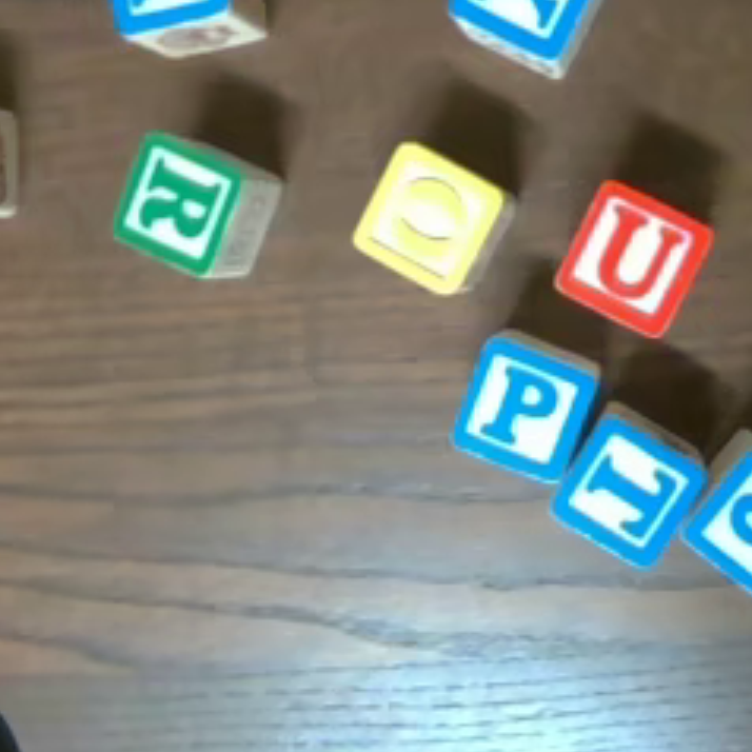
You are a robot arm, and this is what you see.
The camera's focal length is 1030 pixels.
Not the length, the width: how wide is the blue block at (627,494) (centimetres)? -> Approximately 3.0 centimetres.
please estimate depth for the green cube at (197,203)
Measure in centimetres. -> Approximately 26.5 centimetres.
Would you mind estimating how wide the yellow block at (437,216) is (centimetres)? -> Approximately 3.2 centimetres.
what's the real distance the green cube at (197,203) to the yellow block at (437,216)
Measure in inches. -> Approximately 2.5 inches.
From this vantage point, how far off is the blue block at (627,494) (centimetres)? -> Approximately 26.0 centimetres.
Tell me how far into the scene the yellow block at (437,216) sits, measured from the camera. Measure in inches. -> Approximately 10.1 inches.
